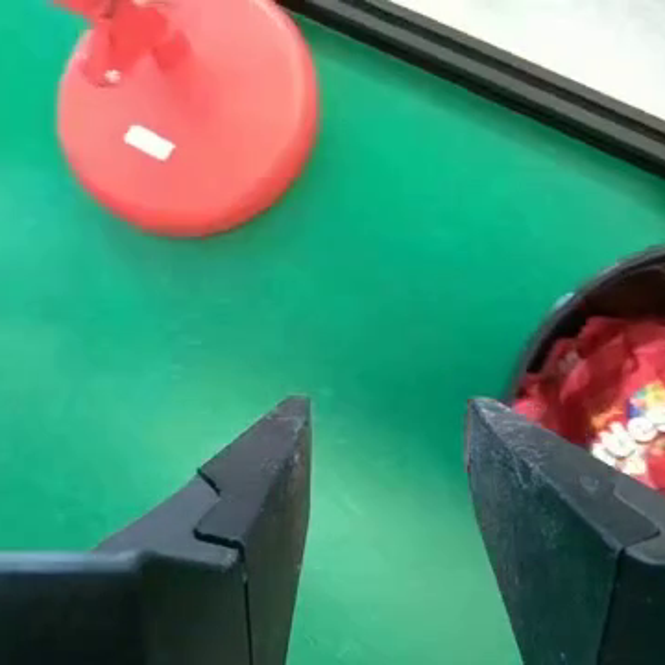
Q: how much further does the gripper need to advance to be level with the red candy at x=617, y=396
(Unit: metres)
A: 0.12 meters
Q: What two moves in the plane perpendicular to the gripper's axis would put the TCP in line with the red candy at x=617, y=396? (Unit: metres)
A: right by 0.10 meters; down by 0.05 meters
